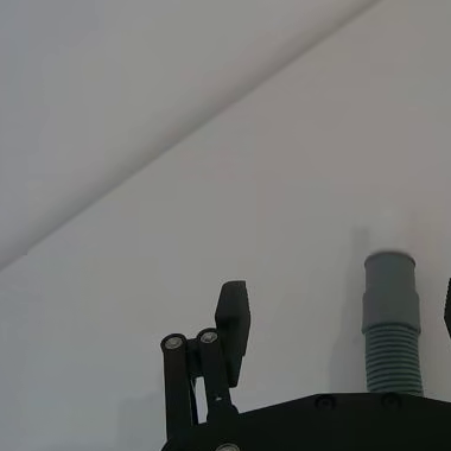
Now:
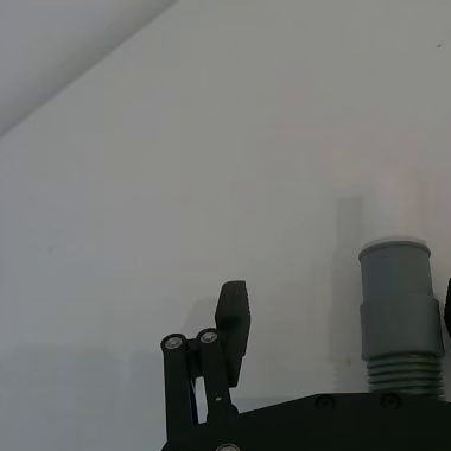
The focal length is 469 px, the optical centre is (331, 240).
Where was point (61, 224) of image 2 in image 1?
[163, 260]
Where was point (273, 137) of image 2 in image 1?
[318, 204]
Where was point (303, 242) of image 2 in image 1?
[334, 278]
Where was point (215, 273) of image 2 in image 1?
[268, 299]
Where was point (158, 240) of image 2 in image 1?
[229, 274]
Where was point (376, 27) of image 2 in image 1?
[399, 128]
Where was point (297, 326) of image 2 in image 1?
[324, 337]
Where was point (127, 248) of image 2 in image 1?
[207, 279]
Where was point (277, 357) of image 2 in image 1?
[308, 358]
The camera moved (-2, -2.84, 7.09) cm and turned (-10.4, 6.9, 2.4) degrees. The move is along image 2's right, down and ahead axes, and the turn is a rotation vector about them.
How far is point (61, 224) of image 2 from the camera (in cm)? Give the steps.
In image 1: (163, 260)
Lens distortion: small
Corrected for the turn = (163, 260) rotated by (10.4, -6.9, -2.4) degrees = (94, 182)
Disparity in y = 182 − 224 = -42 px
Pixels from centre = 182 − 240 = -58 px
Depth = (focal length × move down − pixels from centre × move ahead) / disparity = (469 × (-2.84) − (-58) × 7.09) / (-42) = (-1331.96 − (-411.22)) / (-42) = -920.74 / (-42) = 21.9 cm
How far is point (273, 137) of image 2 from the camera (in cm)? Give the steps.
In image 1: (318, 204)
Lens distortion: small
Corrected for the turn = (318, 204) rotated by (10.4, -6.9, -2.4) degrees = (256, 117)
Disparity in y = 117 − 137 = -20 px
Pixels from centre = 117 − 240 = -123 px
Depth = (focal length × move down − pixels from centre × move ahead) / disparity = (469 × (-2.84) − (-123) × 7.09) / (-20) = (-1331.96 − (-872.07)) / (-20) = -459.89 / (-20) = 23.0 cm
